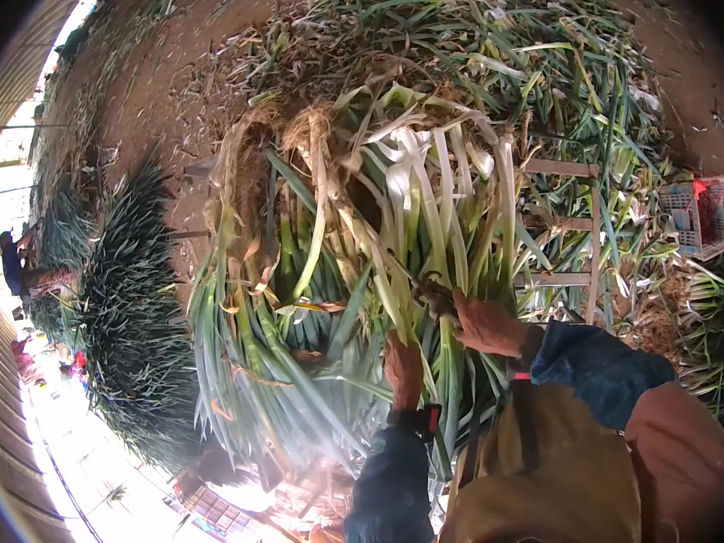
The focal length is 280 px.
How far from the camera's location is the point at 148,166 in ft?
4.578

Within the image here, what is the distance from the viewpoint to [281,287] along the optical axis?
1.964ft

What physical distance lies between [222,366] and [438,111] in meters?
0.822

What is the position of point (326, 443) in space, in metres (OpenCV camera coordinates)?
(-0.094, 0.447, 0.623)

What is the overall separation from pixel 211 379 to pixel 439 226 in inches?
25.74

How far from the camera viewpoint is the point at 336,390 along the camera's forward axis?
2.138ft

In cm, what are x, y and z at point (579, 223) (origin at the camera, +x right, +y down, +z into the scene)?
(64.6, -14.9, 63.5)

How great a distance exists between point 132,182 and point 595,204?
102.65 inches

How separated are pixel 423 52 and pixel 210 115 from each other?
46.52 inches

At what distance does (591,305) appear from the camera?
656 mm

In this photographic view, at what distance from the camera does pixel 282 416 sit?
23.47 inches

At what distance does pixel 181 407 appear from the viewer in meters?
1.291

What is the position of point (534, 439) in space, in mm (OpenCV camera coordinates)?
(277, 269, 323)

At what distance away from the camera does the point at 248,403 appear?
1.870 feet

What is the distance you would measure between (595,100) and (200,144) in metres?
1.925

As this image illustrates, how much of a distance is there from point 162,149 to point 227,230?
4.931 ft

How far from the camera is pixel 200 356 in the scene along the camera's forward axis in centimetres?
53.8

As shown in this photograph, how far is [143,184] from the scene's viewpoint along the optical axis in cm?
142.8
